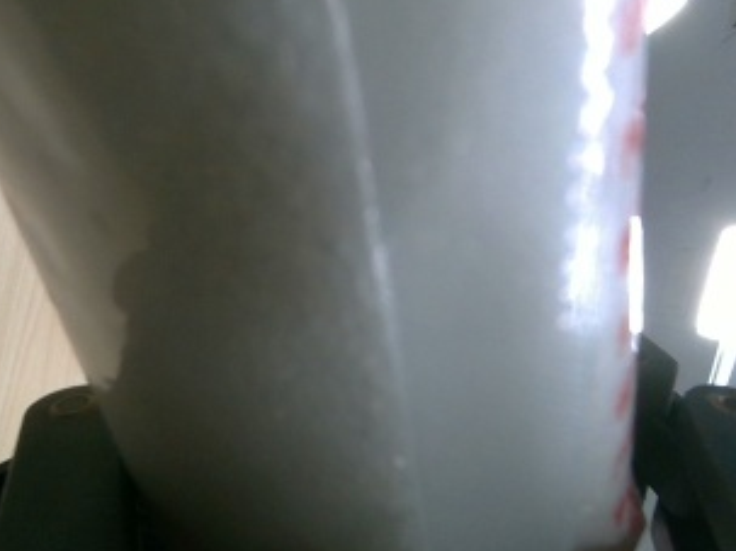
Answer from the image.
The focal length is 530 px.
1. Nearer to camera: the point at (732,435), or the point at (185,95)?
point at (185,95)
2. checking depth order, the point at (61,459) or the point at (25,372) nearer the camera?
point at (61,459)
3. Estimate the real-world distance between the point at (185,95) and the bag @ (353,270). I need it in cm. Just the number.
2.2
4. Depth estimate for the bag @ (353,270), please. I need it in cm. Just the number.
5.0
5. what is distance of the point at (117,491) to the camera
I need it in cm. Just the number.
5.9
6. Give an estimate of the distance between the point at (117,491) and the point at (61,459). I need it in cm. Just the number.
1.0
7. how far away is the point at (202,309) from the point at (25,372)
I need it in cm. Just the number.
20.0
